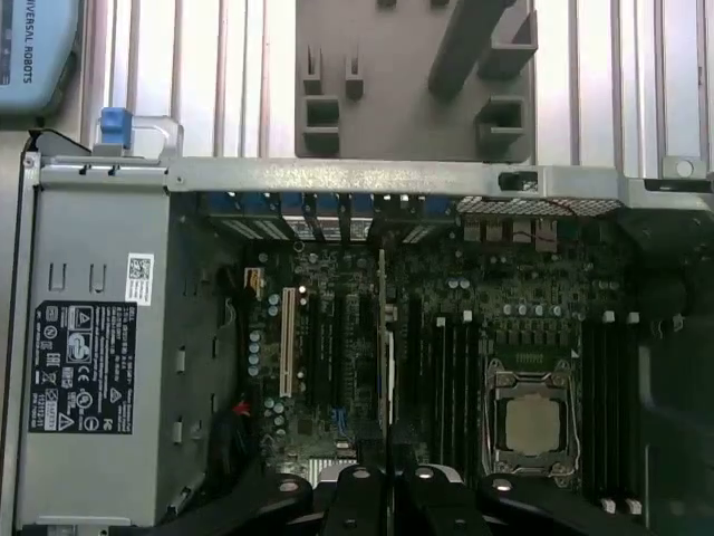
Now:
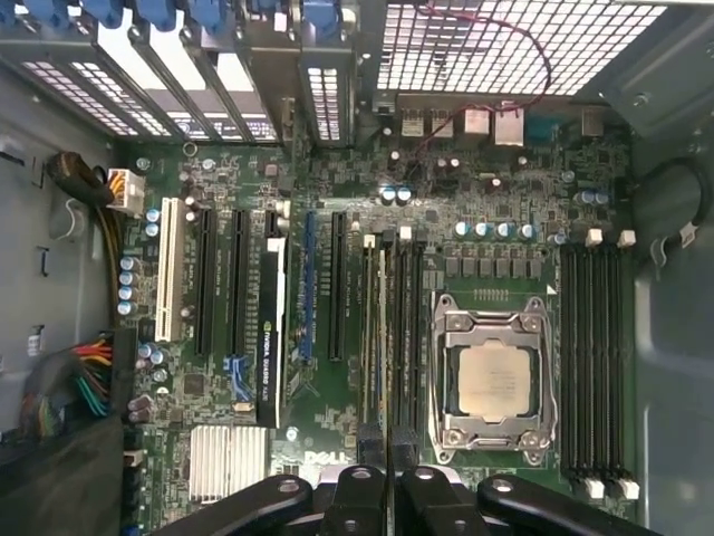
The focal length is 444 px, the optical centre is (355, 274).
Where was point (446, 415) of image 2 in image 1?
[496, 450]
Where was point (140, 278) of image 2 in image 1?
[262, 346]
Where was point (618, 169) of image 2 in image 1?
[626, 259]
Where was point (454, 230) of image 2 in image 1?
[502, 310]
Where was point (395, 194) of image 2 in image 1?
[458, 284]
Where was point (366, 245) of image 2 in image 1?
[438, 324]
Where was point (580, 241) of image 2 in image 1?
[597, 319]
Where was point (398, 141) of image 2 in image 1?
[460, 241]
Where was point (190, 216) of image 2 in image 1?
[303, 301]
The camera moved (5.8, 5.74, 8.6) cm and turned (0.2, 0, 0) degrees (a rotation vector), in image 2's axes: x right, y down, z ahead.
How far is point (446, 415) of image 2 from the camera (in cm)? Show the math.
In image 1: (496, 450)
Lens distortion: small
Corrected for the turn = (496, 450) rotated by (-0.2, 0, 0) degrees = (496, 452)
Disparity in x = 496 − 446 = 50 px
Pixels from centre = 496 − 355 = 141 px
Depth = (focal length × move right − pixels from centre × move ahead) ÷ disparity = (444 × 5.8 − 141 × 8.6) ÷ 50 = (2575.2 − 1212.6) ÷ 50 = 1362.6 ÷ 50 = 27.3 cm
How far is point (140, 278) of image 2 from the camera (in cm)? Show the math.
In image 1: (262, 346)
Lens distortion: small
Corrected for the turn = (262, 346) rotated by (-0.2, 0, 0) degrees = (262, 348)
Disparity in x = 262 − 140 = 122 px
Pixels from centre = 262 − 355 = -93 px
Depth = (focal length × move right − pixels from centre × move ahead) ÷ disparity = (444 × 5.8 − (-93) × 8.6) ÷ 122 = (2575.2 − (-799.8)) ÷ 122 = 3375 ÷ 122 = 27.7 cm
